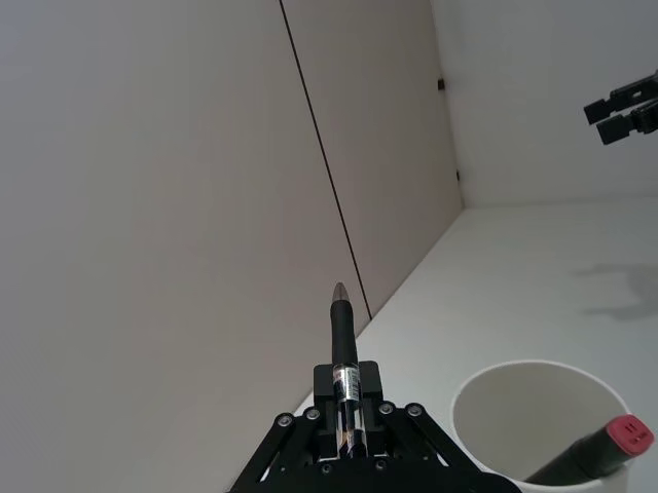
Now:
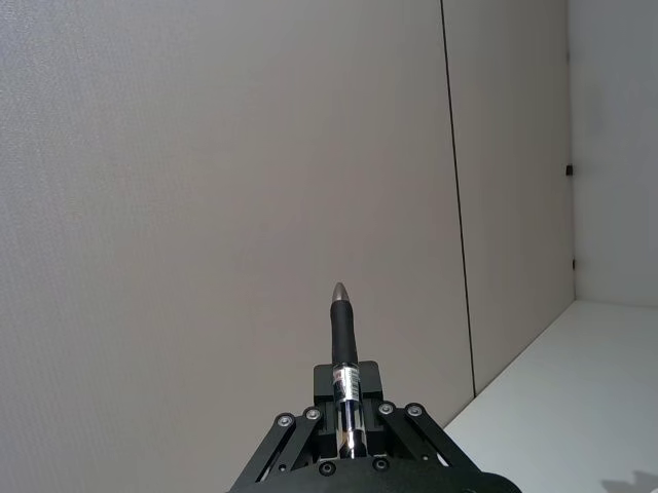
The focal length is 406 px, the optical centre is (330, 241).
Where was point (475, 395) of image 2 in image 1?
[371, 318]
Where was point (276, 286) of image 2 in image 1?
[113, 266]
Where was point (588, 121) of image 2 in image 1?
[451, 33]
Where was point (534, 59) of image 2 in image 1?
out of view
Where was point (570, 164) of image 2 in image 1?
[441, 79]
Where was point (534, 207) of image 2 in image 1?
[407, 129]
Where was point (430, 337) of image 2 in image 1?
[311, 277]
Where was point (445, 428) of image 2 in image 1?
hidden
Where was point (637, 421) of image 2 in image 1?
[502, 311]
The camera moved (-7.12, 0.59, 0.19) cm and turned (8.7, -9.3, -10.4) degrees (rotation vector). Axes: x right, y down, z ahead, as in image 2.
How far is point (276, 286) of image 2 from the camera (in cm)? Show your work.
Same point in image 1: (113, 266)
Lens distortion: small
Corrected for the turn = (113, 266) rotated by (-8.7, 9.3, 10.4) degrees = (183, 293)
Parallax in x = 183 - 276 = -93 px
Pixels from centre = 183 - 330 = -147 px
Depth = (focal length × move right - pixels from centre × move ahead) / parallax = (406 × (-7.12) - (-147) × 0.19) / (-93) = (-2890.72 - (-27.93)) / (-93) = -2862.79 / (-93) = 30.8 cm
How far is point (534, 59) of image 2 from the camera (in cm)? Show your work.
Same point in image 1: out of view, so can't triangulate
Depth ≈ 61.5 cm
